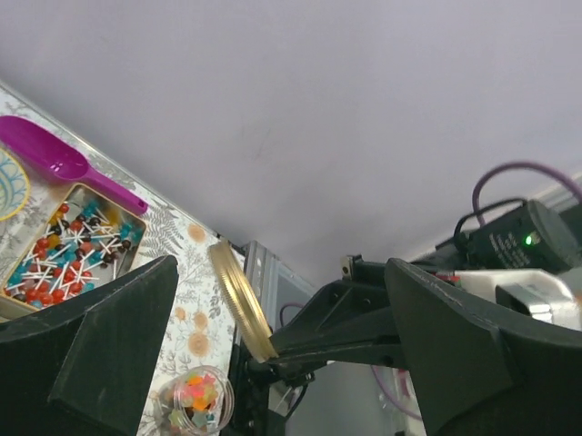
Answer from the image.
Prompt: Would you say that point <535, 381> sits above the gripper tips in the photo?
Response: no

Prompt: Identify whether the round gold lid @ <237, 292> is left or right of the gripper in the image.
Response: left

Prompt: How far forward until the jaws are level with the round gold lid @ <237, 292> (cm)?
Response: 1.3 centimeters

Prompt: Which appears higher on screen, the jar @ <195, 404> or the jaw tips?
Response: the jaw tips

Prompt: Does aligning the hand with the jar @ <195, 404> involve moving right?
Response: no

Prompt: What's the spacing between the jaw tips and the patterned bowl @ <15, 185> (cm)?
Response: 43.0 centimeters

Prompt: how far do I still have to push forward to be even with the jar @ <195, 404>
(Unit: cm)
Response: 2.6 centimeters

